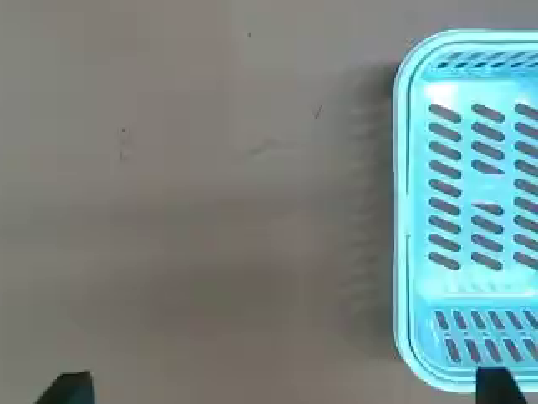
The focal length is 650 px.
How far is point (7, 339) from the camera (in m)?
0.659
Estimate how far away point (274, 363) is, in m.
0.653
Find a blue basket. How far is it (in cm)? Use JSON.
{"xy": [530, 132], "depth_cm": 62.6}
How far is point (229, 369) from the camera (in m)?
0.655
